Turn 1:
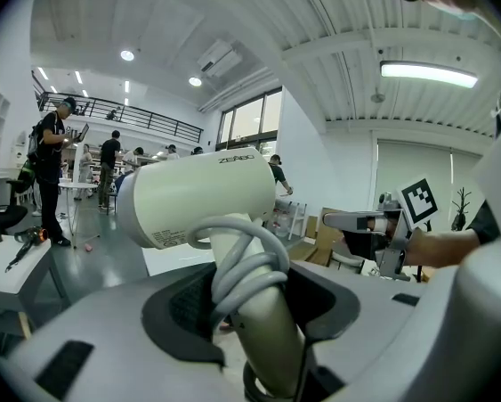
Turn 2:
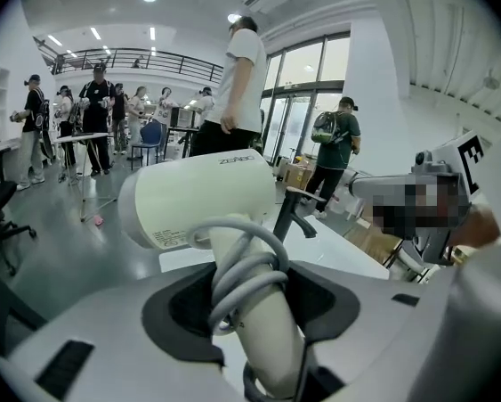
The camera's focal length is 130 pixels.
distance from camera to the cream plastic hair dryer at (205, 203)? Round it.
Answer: 0.1 meters
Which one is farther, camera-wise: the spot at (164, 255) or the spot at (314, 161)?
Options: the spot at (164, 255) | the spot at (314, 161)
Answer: the spot at (314, 161)
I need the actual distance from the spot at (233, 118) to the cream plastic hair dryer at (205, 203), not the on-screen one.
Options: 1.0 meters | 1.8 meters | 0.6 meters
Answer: 0.6 meters
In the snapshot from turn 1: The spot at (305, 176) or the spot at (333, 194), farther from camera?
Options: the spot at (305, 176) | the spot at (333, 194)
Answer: the spot at (305, 176)
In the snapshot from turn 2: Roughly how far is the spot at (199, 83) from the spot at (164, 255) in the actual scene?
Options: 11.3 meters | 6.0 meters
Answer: 6.0 meters
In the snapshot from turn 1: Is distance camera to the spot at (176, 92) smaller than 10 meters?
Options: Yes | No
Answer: Yes
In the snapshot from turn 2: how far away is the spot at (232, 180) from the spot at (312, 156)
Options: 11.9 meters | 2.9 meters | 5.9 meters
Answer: 2.9 meters
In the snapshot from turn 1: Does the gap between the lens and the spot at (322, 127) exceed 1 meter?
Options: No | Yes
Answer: Yes
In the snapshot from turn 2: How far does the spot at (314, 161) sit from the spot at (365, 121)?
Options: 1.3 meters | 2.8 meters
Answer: 1.3 meters
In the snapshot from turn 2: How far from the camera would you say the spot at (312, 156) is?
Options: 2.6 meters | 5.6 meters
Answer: 2.6 meters
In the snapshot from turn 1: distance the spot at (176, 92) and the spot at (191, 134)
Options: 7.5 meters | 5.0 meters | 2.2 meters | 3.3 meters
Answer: 2.2 meters
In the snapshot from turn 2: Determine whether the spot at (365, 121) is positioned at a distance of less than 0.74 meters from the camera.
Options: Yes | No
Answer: No
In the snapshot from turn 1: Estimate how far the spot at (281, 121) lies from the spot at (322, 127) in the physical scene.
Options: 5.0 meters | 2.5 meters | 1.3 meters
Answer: 1.3 meters
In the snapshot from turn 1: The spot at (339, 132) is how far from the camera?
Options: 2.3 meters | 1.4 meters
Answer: 2.3 meters
